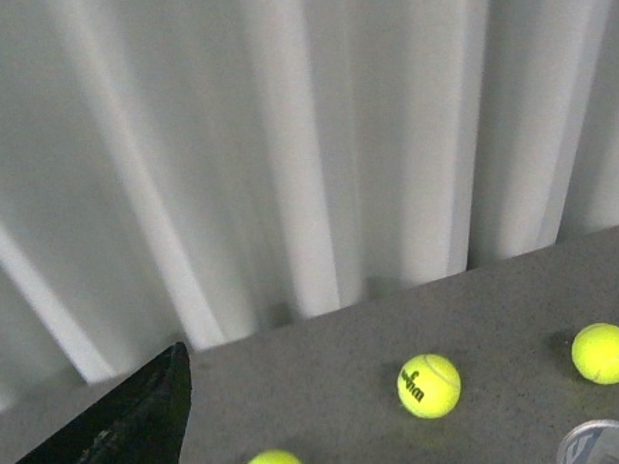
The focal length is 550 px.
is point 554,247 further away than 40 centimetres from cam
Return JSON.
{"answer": true}
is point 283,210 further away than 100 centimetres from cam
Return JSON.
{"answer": false}
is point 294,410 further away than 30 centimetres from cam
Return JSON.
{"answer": true}
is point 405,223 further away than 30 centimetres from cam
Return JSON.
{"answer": true}
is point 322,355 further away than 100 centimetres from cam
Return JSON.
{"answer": false}
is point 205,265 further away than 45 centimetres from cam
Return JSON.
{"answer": true}
